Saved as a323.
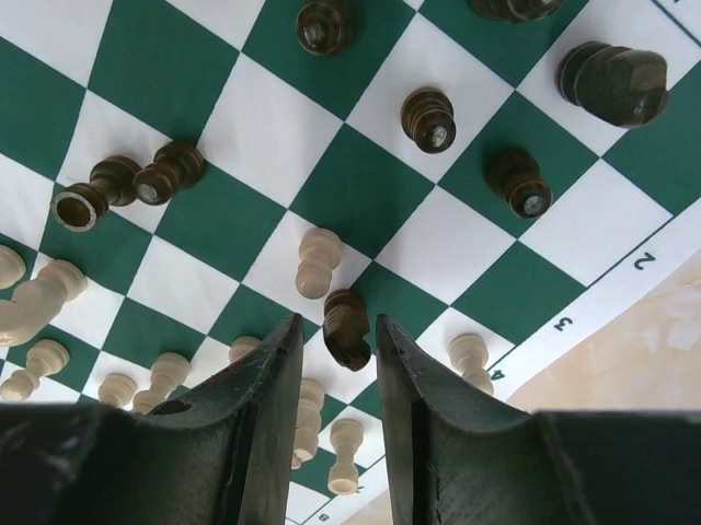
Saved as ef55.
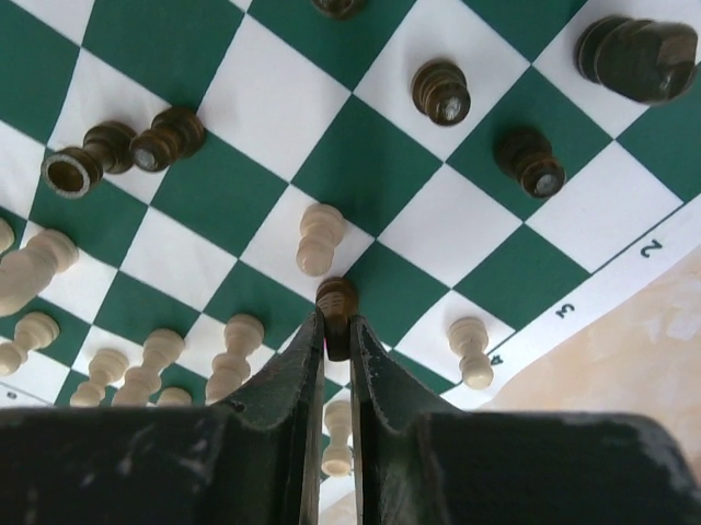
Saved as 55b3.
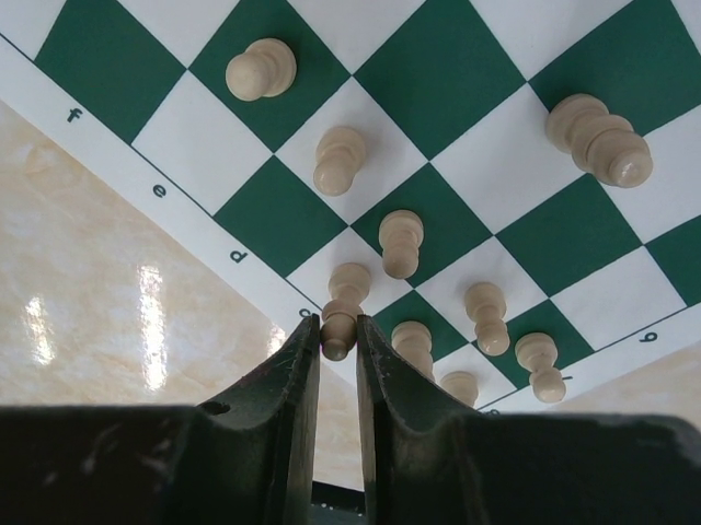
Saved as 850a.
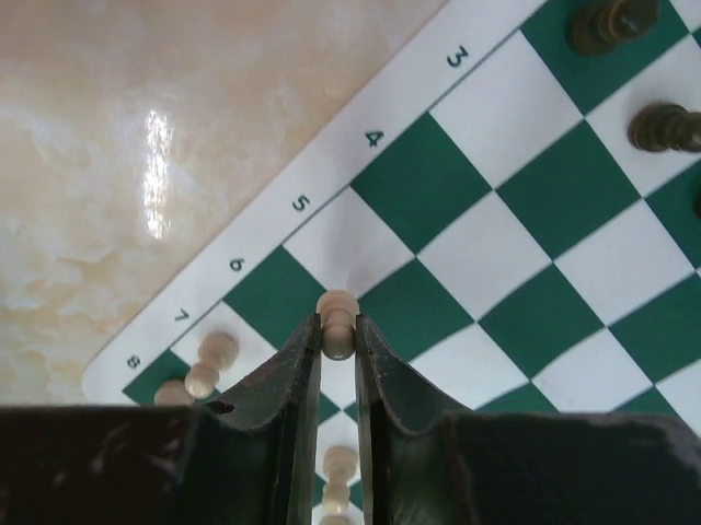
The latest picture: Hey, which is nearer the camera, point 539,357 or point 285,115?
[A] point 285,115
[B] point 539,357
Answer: A
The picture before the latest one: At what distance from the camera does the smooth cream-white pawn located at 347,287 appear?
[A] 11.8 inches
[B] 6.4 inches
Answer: B
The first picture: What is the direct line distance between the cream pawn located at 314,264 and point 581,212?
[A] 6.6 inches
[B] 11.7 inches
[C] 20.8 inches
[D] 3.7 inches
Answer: D
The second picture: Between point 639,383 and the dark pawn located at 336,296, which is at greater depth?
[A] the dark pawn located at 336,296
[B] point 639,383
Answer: B
